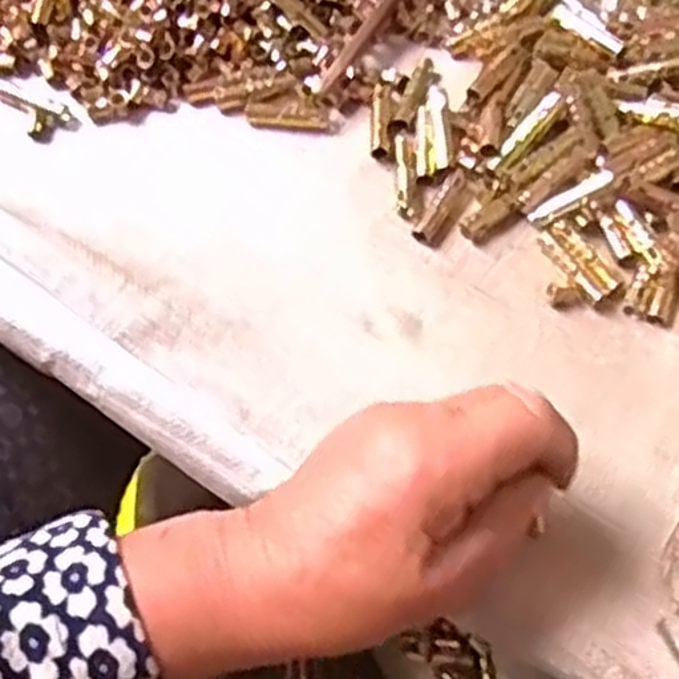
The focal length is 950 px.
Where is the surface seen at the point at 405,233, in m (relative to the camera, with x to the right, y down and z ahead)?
(0.030, -0.048, 0.425)

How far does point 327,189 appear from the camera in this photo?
1.441 feet

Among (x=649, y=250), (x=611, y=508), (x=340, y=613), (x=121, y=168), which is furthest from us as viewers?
(x=121, y=168)

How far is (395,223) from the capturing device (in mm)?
427

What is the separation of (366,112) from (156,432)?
7.22 inches

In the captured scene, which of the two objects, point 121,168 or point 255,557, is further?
point 121,168

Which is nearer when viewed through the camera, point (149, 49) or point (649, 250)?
point (649, 250)

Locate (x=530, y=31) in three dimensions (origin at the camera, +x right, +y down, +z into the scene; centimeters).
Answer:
(9.4, -15.1, 46.3)

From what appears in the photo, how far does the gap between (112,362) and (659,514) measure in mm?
225

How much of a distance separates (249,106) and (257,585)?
24.6 cm

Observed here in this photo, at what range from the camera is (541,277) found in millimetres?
412

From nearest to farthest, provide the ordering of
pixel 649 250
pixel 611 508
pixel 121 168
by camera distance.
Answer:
pixel 611 508, pixel 649 250, pixel 121 168

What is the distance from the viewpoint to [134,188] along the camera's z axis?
0.44 metres

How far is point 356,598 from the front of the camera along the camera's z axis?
0.29 meters

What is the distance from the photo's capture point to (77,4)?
1.556 ft

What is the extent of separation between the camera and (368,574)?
0.29 m

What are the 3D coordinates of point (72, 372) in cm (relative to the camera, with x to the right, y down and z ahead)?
(-11.2, 1.4, 39.9)

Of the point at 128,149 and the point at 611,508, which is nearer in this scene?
the point at 611,508

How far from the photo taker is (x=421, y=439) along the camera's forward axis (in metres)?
0.30

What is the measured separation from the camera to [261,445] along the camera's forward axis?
379 millimetres

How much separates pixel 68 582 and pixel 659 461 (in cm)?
22.3

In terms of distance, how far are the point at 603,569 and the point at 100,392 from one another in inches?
8.29

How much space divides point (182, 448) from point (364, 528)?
0.12 metres
